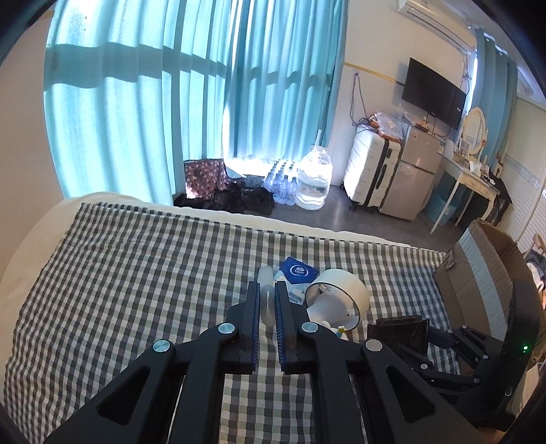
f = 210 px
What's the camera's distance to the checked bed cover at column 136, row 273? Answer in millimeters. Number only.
269
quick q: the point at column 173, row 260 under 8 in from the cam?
Nope.
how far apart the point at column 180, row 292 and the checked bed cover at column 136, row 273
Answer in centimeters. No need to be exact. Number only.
8
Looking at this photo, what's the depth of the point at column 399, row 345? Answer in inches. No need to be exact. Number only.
6
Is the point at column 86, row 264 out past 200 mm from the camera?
Yep.
